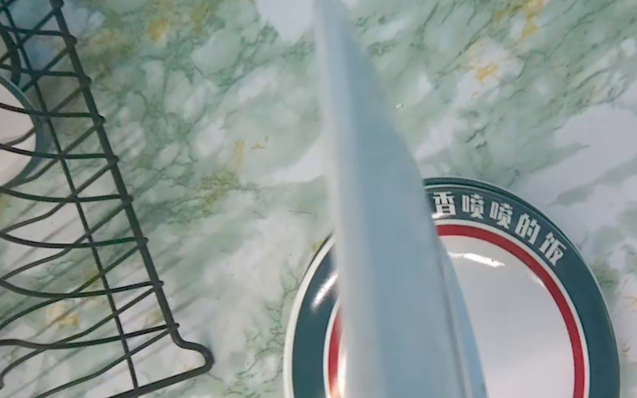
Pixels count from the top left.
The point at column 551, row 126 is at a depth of 25.8 cm.
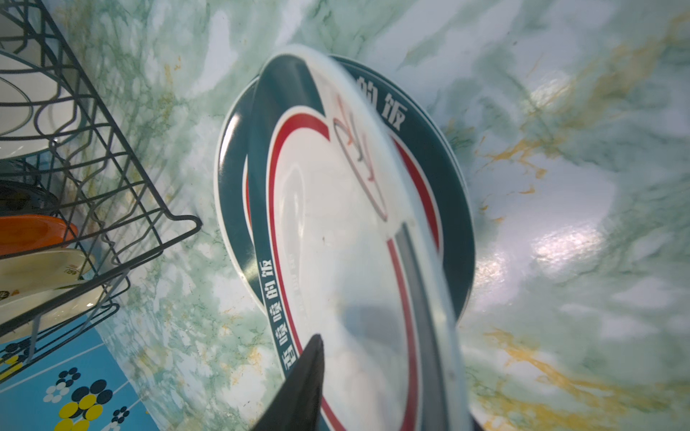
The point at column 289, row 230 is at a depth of 14.2 cm.
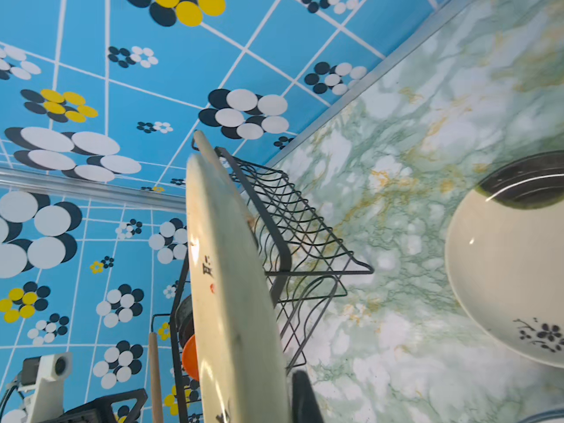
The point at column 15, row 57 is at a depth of 42.4 cm.
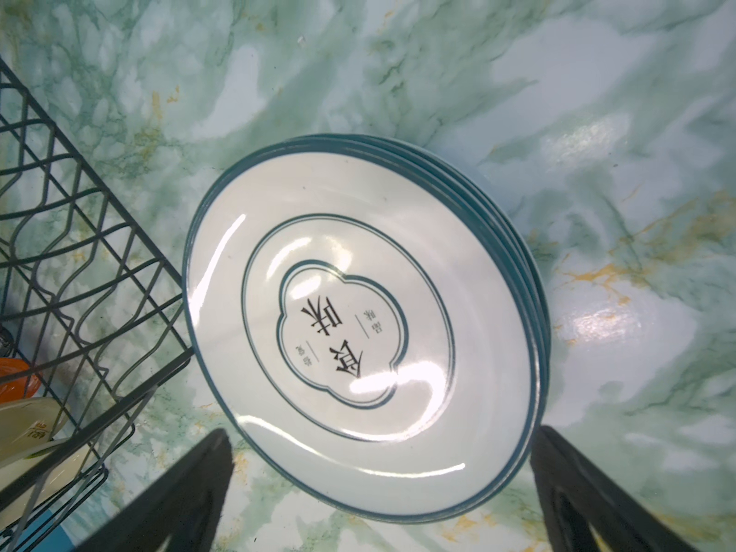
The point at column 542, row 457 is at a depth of 8.3 cm.
